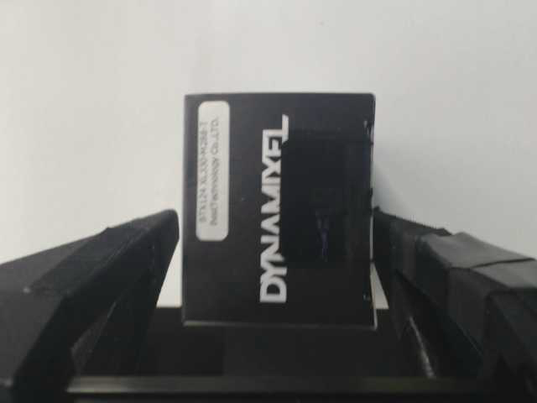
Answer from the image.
Would a ruler show the box at <235, 252> as wider than 10 cm? -> Nope.
